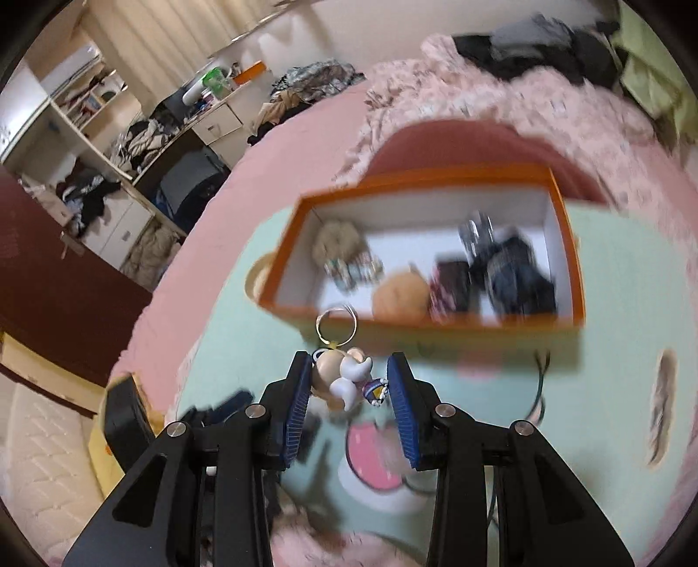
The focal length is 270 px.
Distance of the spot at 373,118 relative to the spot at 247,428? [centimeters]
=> 87.0 cm
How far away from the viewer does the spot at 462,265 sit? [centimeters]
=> 18.7 cm
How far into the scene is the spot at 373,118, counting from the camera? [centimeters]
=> 70.6 cm
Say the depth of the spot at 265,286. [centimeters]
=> 22.9 cm
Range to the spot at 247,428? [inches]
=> 2.5 in
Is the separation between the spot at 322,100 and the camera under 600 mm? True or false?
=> false
